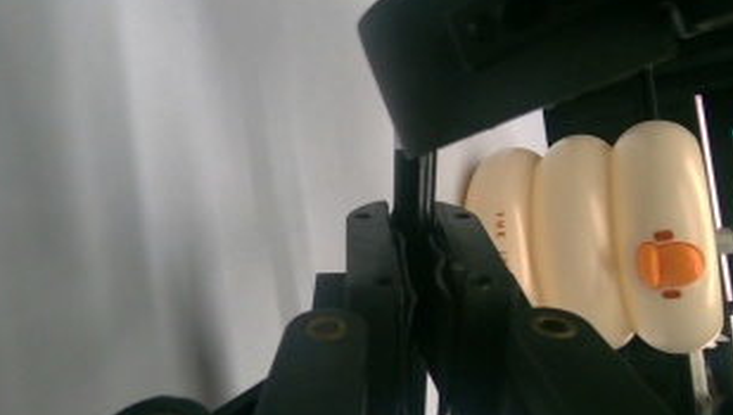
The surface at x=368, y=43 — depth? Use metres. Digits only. 0.076
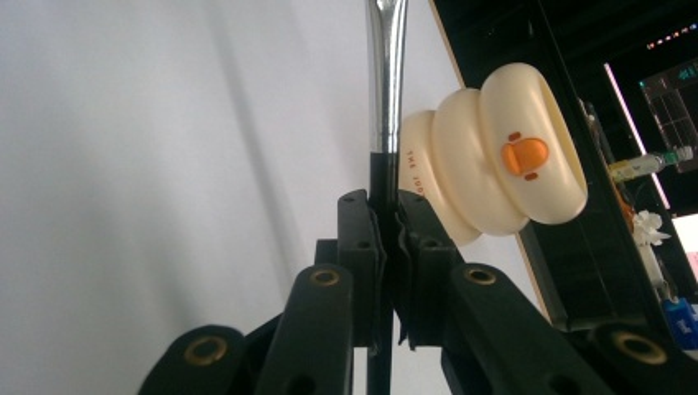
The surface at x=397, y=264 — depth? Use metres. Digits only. 0.084
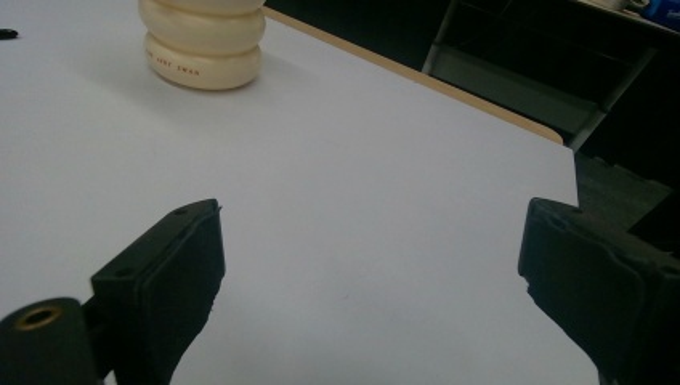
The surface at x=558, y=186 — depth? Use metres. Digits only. 0.335
